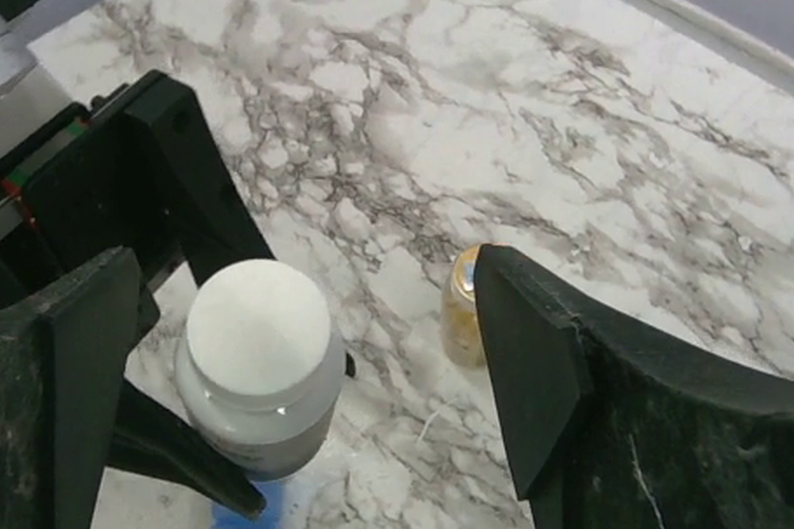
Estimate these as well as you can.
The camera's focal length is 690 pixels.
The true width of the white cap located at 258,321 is 4 cm.
